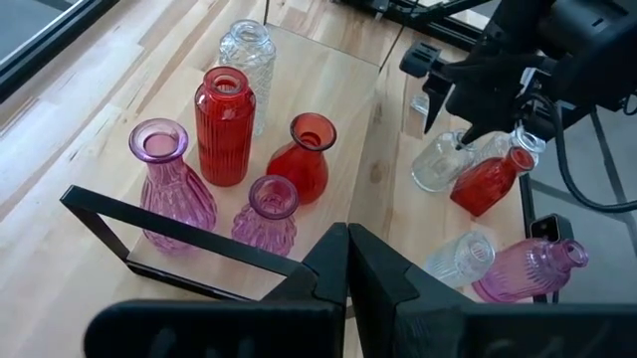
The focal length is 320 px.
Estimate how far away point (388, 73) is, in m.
0.599
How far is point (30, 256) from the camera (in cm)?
31.6
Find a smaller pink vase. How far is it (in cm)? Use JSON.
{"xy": [264, 229], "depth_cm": 25.4}
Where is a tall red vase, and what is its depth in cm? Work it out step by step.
Pixel: (224, 95)
Opposite edges: (197, 126), (252, 126)
Size in pixels = 252 − 197 = 55 px
Physical size ≈ 4.7 cm
Distance = focal length × physical size ÷ size in pixels = 320 × 4.7 ÷ 55 = 27.3 cm
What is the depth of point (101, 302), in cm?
31.2
